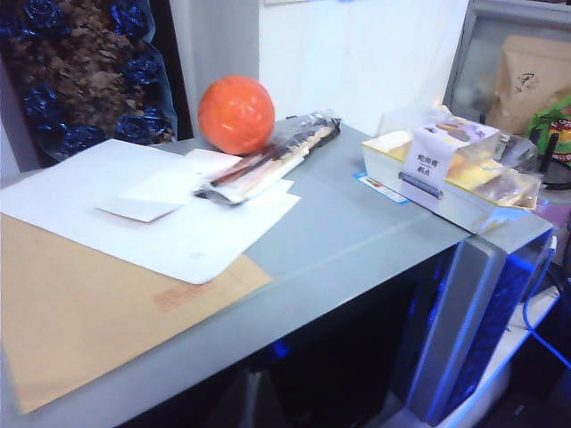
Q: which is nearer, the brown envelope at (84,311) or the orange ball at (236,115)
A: Between the brown envelope at (84,311) and the orange ball at (236,115), the lens is nearest to the brown envelope.
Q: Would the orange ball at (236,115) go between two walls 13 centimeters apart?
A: Yes.
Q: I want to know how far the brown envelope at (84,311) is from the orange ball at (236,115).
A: Measured point to point, the brown envelope at (84,311) and the orange ball at (236,115) are 21 centimeters apart.
